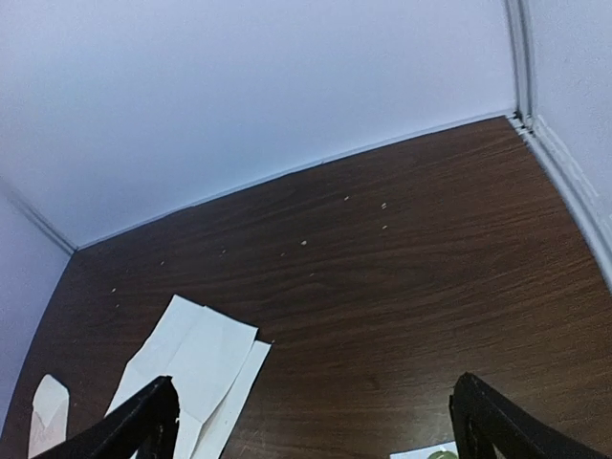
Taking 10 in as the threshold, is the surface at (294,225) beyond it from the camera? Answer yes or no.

Yes.

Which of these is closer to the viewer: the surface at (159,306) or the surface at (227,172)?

surface at (159,306)

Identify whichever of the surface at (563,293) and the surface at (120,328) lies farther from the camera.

surface at (120,328)

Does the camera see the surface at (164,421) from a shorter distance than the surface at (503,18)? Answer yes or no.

Yes.

